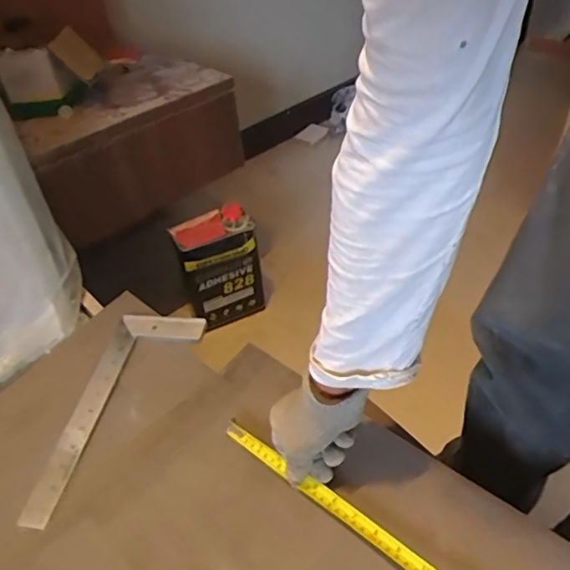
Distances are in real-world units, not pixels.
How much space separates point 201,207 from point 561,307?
3.740 feet

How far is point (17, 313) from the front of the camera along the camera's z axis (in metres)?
0.766

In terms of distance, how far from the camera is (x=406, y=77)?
279 millimetres

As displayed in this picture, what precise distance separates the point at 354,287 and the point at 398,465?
284 millimetres

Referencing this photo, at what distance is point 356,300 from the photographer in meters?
0.405

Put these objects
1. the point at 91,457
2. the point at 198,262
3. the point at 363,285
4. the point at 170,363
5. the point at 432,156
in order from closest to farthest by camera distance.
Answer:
the point at 432,156 → the point at 363,285 → the point at 91,457 → the point at 170,363 → the point at 198,262

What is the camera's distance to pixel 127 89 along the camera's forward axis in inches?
42.63

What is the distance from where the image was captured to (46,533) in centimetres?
59.3

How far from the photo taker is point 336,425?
19.86 inches

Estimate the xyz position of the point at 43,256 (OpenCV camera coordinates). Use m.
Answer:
(-0.367, -0.044, 0.821)

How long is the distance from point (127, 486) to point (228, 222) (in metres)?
0.644

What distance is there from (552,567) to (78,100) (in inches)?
40.44

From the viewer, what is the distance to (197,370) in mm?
722

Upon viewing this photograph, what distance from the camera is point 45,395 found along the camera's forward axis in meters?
0.736

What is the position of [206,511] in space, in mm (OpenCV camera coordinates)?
(-84, 244, 580)

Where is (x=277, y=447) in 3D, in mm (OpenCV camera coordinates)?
(-8, 173, 574)

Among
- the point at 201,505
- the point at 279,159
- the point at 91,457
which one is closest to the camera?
the point at 201,505

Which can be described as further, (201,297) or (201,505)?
(201,297)

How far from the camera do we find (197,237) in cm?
111.5

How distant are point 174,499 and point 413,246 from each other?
414 mm

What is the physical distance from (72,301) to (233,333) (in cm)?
47.9

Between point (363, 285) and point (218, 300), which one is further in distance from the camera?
point (218, 300)
